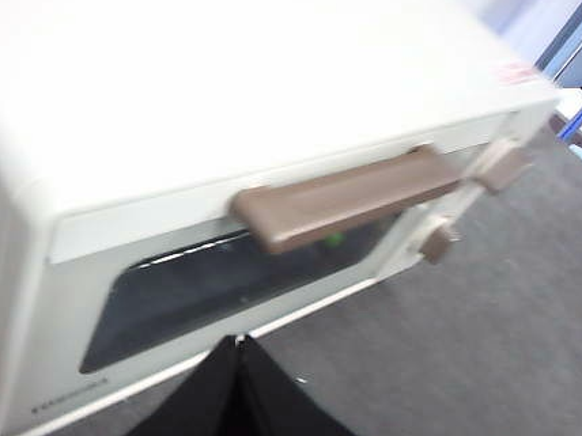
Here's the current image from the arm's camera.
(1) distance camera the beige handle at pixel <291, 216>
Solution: Approximately 241 mm.
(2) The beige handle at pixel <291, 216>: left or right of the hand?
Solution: Right.
